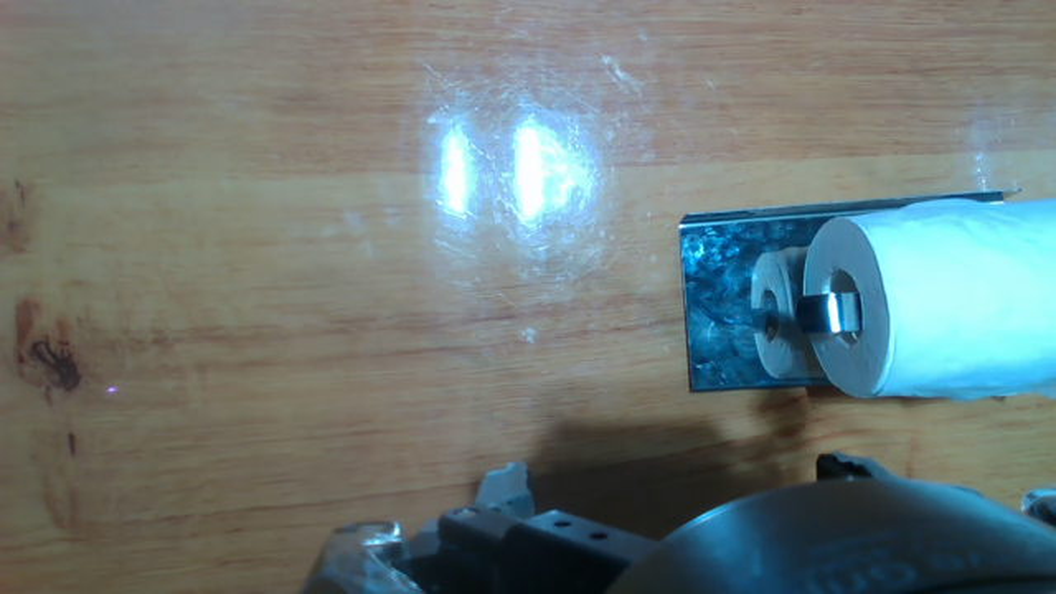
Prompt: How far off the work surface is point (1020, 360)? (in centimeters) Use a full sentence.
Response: Relative to the work surface, the height of point (1020, 360) is 10.5 centimeters.

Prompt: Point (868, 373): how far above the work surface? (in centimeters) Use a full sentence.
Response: Measured up from the work surface, point (868, 373) is at 9.1 centimeters.

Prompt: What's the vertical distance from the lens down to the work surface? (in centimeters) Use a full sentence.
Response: The lens's height over the work surface is 42.5 centimeters.

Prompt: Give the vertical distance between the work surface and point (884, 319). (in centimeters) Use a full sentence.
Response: Relative to the work surface, the height of point (884, 319) is 11.1 centimeters.

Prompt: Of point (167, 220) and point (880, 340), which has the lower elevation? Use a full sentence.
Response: Of point (167, 220) and point (880, 340), point (167, 220) is lower.

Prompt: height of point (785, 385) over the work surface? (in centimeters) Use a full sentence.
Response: Measured up from the work surface, point (785, 385) is at 0.0 centimeters.

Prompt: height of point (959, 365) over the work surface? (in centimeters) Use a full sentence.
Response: Relative to the work surface, the height of point (959, 365) is 10.7 centimeters.

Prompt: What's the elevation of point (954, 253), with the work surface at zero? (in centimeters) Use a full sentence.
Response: Point (954, 253) is 10.8 centimeters above the work surface.

